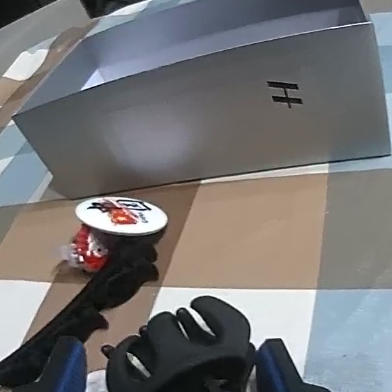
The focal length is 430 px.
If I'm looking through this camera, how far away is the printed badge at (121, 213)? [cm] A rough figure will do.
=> I'd estimate 19 cm.
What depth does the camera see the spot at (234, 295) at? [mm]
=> 159 mm from the camera.
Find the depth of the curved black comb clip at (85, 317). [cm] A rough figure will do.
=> 17 cm or so.
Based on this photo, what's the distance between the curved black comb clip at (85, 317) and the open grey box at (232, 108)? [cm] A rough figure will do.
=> Somewhere around 11 cm.
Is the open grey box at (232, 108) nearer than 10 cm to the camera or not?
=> No.
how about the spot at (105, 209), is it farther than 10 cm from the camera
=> Yes.
